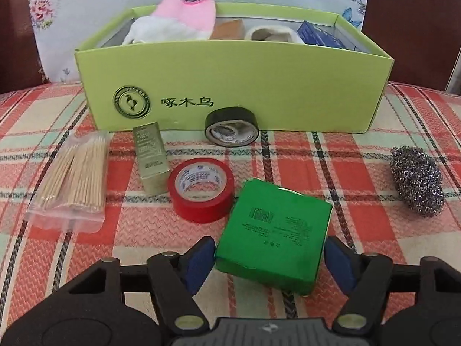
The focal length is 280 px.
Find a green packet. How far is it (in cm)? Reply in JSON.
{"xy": [277, 233], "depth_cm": 14.6}
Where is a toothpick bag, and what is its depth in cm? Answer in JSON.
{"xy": [73, 181], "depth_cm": 18.1}
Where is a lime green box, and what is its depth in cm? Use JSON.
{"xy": [232, 88], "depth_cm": 22.2}
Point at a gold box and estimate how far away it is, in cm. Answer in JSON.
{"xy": [150, 160], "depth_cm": 18.7}
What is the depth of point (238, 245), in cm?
14.0
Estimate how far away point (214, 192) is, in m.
0.19
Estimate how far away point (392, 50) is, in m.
0.37
